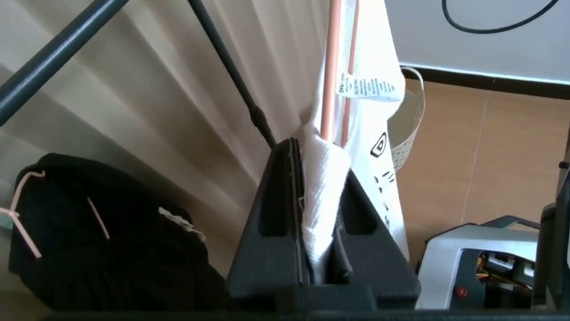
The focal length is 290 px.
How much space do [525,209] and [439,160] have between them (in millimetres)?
369

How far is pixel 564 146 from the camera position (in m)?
1.203

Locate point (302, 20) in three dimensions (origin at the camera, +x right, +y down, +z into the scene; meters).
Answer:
(0.081, -0.562, 1.146)

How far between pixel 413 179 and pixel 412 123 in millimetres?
268

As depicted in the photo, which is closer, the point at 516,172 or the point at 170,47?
the point at 170,47

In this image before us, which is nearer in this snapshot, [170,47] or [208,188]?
[170,47]

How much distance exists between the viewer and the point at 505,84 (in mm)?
1364

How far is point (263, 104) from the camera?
1063mm

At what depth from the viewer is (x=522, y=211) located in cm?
112.2

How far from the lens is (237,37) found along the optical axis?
32.36 inches

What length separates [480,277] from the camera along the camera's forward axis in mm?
897

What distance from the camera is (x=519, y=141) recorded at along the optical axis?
4.167 feet

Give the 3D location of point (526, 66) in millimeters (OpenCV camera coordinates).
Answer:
(1085, -418, 1260)

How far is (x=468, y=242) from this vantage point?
0.902 metres

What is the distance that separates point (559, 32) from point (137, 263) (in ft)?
5.248

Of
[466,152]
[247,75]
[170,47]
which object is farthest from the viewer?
[466,152]

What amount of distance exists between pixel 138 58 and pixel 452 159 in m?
1.322

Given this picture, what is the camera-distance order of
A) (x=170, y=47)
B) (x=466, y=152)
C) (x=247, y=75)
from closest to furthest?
(x=170, y=47) → (x=247, y=75) → (x=466, y=152)

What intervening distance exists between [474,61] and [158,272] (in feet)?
5.159

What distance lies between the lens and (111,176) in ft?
1.534

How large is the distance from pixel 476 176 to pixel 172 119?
4.115ft

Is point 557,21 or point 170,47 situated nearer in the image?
point 170,47

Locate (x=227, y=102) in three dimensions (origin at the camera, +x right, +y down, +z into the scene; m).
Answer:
(-0.168, -0.178, 0.889)
